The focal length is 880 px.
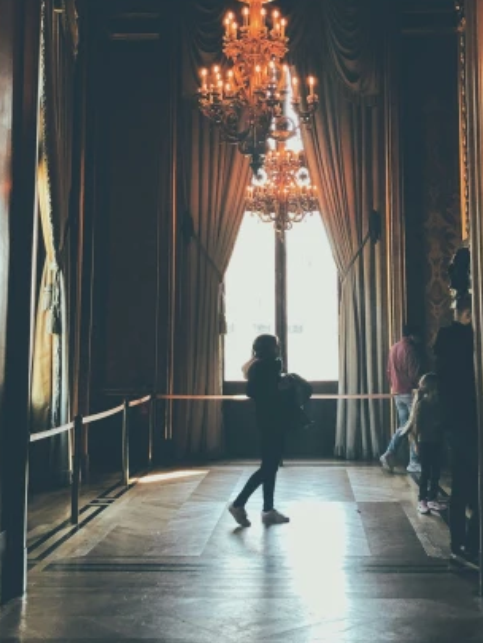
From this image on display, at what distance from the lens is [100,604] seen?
4.18 metres

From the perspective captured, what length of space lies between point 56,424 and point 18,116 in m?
3.92

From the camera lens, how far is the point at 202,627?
12.5 ft

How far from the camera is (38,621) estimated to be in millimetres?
3905

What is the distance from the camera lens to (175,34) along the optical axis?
9.09 metres

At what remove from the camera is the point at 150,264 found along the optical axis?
361 inches

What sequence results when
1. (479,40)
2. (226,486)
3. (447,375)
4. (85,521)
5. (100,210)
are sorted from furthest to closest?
(100,210) → (226,486) → (85,521) → (447,375) → (479,40)

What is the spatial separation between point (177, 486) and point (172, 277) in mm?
2376

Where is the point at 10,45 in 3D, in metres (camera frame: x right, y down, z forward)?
(-1.08, -1.29, 4.03)

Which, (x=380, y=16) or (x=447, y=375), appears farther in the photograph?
(x=380, y=16)

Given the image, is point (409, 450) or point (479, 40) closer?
point (479, 40)

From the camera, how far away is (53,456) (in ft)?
25.6

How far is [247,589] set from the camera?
440cm

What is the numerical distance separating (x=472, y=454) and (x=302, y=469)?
13.5ft

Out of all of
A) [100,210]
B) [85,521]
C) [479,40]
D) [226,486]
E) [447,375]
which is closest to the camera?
[479,40]

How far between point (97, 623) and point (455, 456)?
2033mm

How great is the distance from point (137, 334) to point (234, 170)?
200 cm

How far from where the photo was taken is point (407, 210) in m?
9.03

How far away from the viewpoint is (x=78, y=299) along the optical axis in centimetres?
837

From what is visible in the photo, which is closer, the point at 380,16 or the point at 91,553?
the point at 91,553

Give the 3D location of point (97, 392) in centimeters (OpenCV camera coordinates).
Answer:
(-144, 70, 903)

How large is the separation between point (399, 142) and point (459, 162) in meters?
0.71

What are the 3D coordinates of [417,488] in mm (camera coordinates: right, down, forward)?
(1483, 1392, 7558)
